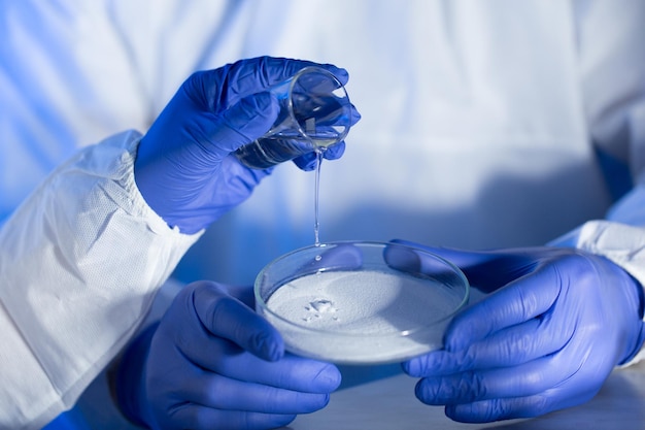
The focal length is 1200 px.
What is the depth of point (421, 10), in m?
0.755
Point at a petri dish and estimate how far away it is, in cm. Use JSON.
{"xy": [360, 301], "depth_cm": 58.8}
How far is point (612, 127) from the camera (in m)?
0.791
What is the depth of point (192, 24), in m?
0.742
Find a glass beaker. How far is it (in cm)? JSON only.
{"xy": [302, 120], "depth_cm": 61.3}
